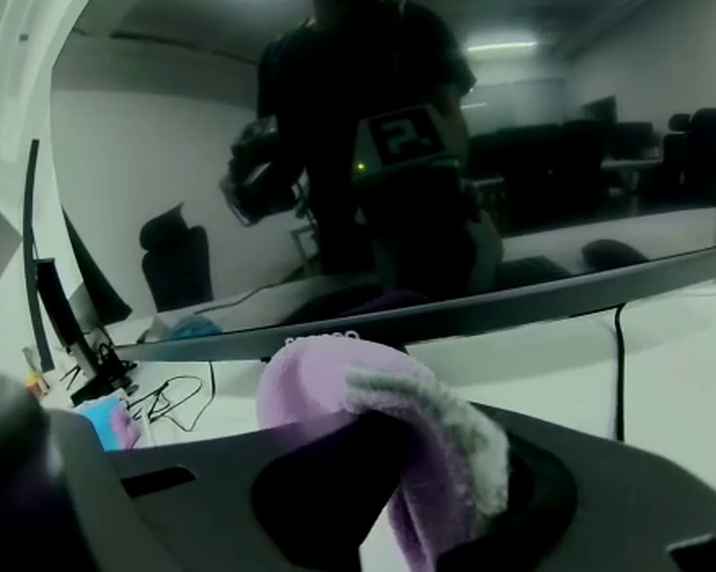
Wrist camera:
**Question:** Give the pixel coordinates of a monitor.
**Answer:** (548, 137)

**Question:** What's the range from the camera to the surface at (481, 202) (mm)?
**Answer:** Around 86 mm.

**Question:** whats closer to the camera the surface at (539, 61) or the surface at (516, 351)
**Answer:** The surface at (539, 61).

